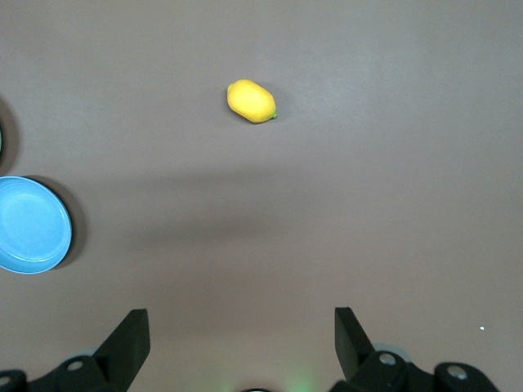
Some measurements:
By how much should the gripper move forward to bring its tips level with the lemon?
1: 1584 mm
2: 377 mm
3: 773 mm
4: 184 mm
2: 377 mm

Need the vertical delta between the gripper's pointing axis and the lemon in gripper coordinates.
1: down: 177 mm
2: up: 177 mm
2: up: 177 mm

